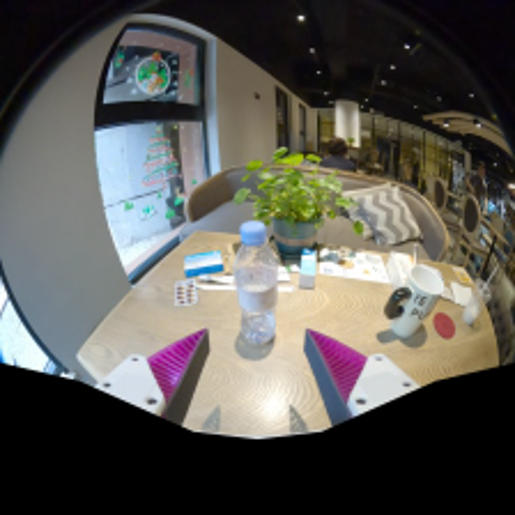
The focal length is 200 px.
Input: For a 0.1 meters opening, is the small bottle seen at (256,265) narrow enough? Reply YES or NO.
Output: YES
